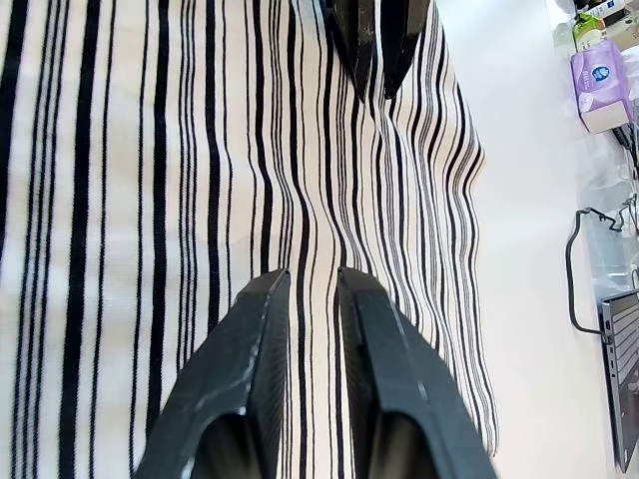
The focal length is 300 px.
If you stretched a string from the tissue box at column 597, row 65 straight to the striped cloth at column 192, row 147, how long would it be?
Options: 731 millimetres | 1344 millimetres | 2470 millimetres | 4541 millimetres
731 millimetres
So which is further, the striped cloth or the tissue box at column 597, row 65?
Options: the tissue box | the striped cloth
the tissue box
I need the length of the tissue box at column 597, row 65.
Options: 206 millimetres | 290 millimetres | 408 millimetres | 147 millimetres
147 millimetres
